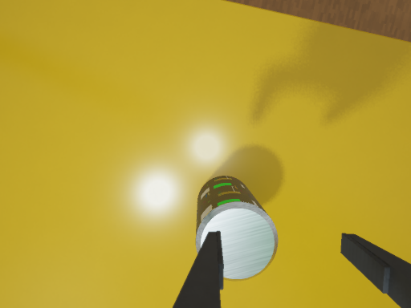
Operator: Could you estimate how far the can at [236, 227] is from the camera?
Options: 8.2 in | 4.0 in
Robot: 8.2 in
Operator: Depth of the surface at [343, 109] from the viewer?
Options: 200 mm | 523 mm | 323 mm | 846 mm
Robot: 323 mm
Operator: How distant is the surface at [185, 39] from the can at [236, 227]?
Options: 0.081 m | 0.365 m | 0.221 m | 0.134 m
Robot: 0.221 m
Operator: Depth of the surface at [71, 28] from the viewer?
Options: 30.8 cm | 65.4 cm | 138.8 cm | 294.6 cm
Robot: 30.8 cm
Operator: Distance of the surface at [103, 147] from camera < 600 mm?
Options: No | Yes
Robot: Yes
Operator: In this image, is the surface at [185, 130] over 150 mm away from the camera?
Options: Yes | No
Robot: Yes
